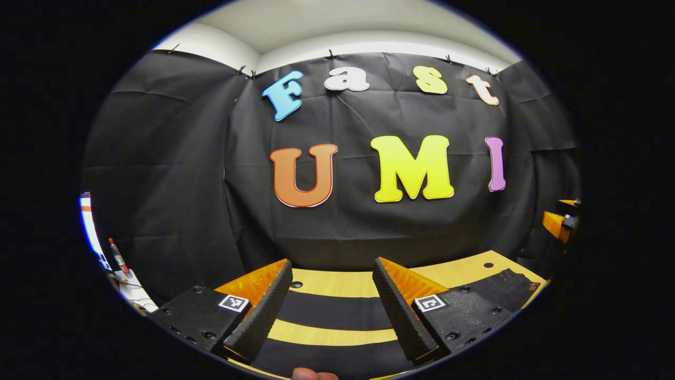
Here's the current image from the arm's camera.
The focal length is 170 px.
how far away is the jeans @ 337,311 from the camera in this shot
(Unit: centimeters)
31.7 cm
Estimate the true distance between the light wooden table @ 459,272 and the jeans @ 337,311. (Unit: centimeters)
46.6 cm
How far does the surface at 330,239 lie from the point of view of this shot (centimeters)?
58.0 cm
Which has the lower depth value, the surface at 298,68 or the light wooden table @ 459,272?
The light wooden table @ 459,272
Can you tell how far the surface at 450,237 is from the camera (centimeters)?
52.0 cm
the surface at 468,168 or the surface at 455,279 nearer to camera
The surface at 455,279
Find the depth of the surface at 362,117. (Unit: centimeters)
57.6 cm
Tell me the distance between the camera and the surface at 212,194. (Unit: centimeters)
56.3 cm
